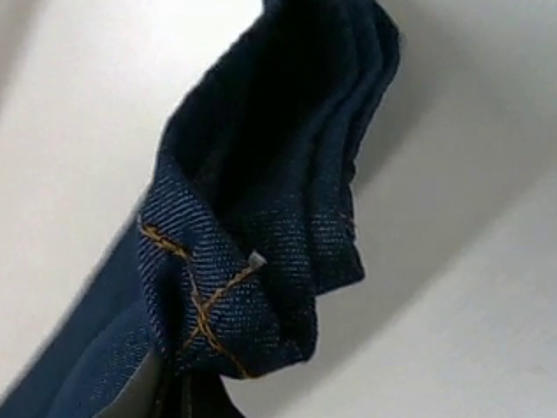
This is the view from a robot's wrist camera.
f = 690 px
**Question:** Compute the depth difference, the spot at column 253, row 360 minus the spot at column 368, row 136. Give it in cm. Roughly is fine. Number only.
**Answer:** -13

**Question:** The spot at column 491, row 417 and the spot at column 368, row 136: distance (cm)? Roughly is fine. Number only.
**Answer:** 13

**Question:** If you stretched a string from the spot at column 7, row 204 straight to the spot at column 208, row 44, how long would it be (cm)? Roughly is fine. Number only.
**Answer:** 13

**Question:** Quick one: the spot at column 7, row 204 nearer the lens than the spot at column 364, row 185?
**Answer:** nope

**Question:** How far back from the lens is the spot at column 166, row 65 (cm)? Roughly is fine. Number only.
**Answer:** 27

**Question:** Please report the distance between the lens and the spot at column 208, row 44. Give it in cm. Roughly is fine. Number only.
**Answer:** 26

